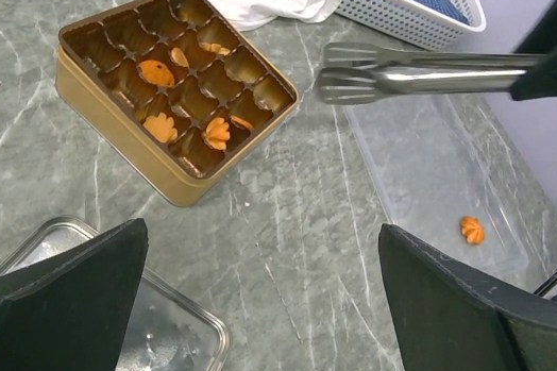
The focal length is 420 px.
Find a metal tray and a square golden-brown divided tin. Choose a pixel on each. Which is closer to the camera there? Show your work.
Metal tray: at (176, 344), depth ≈ 34.6 cm
Square golden-brown divided tin: at (223, 79), depth ≈ 44.6 cm
Comparison: 34.6 < 44.6
Closer: metal tray
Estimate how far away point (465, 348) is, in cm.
8.1
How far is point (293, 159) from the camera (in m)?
0.50
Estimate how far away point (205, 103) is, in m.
0.42
